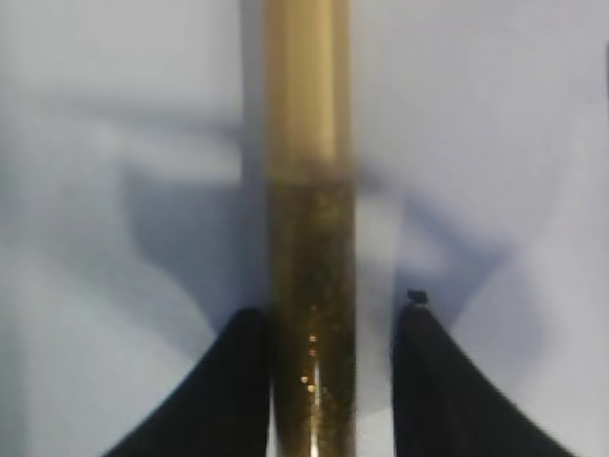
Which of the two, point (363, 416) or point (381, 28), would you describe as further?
point (363, 416)

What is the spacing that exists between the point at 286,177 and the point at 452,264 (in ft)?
0.118

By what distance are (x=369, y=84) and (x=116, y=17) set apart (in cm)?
4.0

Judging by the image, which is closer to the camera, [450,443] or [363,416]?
[450,443]

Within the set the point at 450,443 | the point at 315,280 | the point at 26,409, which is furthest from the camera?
the point at 26,409

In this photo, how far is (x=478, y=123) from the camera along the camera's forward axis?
110 millimetres

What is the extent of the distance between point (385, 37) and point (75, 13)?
4.8cm

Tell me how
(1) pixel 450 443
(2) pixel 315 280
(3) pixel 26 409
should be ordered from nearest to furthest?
(1) pixel 450 443 → (2) pixel 315 280 → (3) pixel 26 409

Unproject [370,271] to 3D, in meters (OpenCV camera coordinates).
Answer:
(0.011, 0.007, 0.117)

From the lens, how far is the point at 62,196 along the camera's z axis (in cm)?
11.2

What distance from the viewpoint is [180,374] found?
0.404ft

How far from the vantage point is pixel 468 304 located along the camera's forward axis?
120 millimetres

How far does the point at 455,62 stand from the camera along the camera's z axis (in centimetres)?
10.6

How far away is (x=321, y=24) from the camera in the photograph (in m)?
0.094

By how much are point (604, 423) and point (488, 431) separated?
6.0 cm

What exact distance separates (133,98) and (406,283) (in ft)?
0.181

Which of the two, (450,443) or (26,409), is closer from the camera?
(450,443)

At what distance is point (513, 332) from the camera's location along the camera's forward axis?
0.401ft

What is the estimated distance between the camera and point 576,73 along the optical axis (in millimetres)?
108

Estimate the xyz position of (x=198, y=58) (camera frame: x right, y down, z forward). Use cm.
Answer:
(-1.7, -2.7, 10.5)

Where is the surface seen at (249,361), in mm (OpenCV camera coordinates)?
(-8, 19, 99)

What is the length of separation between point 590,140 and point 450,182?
0.079 ft

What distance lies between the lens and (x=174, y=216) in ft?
0.372
